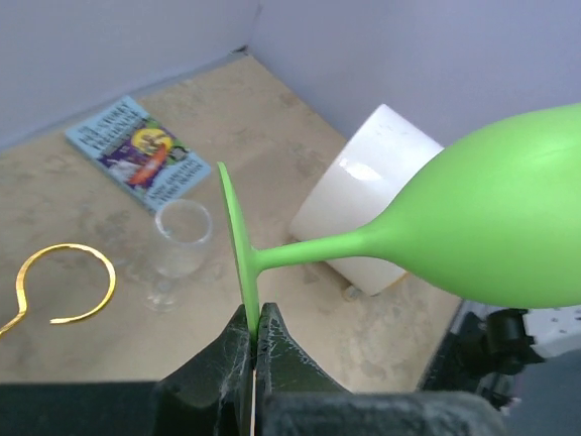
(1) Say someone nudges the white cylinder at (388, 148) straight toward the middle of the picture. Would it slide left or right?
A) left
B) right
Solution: A)
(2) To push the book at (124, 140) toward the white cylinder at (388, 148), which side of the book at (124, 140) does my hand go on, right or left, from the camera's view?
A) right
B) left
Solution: B)
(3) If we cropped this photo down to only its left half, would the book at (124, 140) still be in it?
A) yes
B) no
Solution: A)
